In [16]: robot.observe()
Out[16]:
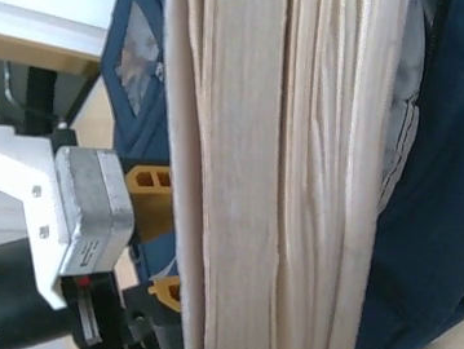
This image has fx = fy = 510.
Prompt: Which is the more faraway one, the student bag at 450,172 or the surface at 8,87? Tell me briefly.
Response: The surface at 8,87, by depth.

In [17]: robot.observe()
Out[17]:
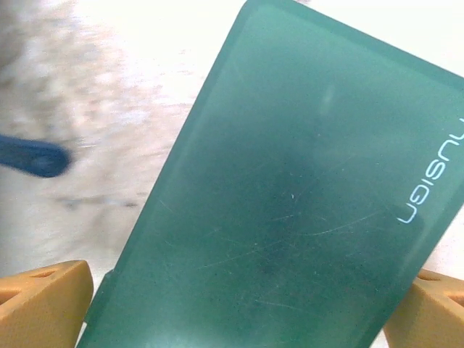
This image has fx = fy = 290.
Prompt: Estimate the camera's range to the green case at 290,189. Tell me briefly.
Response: Its depth is about 7.0 centimetres.

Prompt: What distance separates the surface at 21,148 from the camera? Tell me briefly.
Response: About 9.8 centimetres.

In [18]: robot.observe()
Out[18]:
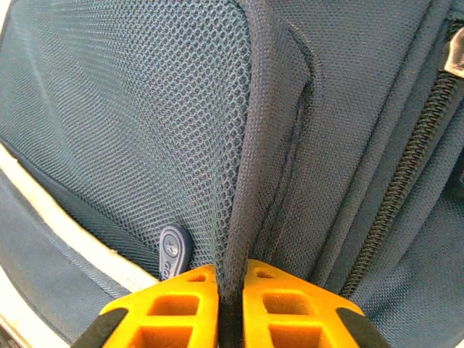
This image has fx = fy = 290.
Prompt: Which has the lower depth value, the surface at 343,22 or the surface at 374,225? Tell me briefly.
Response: Pretty sure it's the surface at 343,22.

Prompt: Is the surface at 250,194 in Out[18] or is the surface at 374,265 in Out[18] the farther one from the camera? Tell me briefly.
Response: I'd go with the surface at 374,265 in Out[18].

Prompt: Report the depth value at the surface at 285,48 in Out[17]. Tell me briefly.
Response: Close to 6.7 centimetres.

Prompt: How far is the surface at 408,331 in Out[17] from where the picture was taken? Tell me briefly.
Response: Around 7.5 centimetres.

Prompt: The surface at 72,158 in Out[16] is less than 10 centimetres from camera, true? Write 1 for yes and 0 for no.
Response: 0

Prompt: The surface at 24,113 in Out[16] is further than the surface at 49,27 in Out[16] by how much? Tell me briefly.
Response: by 219.7 centimetres

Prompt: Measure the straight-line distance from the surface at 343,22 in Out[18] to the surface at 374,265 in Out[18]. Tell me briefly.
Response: Best guess: 9.6 centimetres.

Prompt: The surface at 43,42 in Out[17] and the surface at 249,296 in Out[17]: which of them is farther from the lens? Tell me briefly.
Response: The surface at 43,42 in Out[17] lies farther out.

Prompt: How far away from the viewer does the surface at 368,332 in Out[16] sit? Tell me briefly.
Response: Maybe 24.1 centimetres.

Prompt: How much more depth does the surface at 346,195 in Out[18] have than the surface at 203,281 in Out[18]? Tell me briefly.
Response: Something like 2.9 centimetres.

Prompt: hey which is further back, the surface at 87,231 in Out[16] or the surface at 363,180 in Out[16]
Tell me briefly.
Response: The surface at 87,231 in Out[16], by depth.

